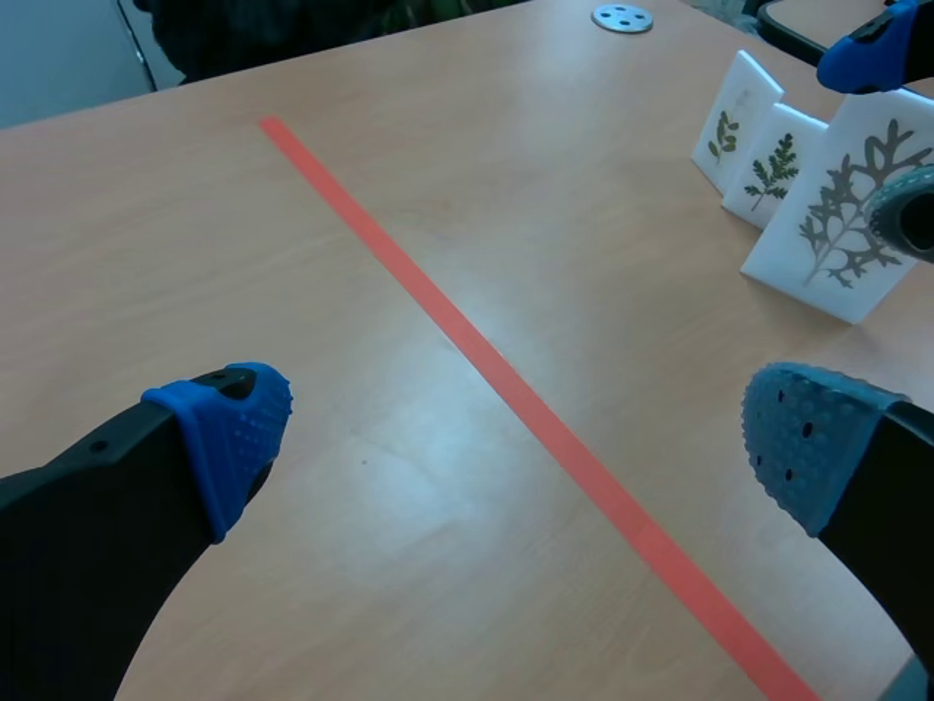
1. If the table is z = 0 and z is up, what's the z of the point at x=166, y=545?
20.6 cm
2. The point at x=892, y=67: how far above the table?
19.1 cm
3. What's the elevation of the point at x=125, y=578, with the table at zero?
21.1 cm
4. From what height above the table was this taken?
29.2 cm
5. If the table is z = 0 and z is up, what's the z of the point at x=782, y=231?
3.9 cm
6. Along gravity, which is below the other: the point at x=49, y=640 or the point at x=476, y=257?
the point at x=476, y=257
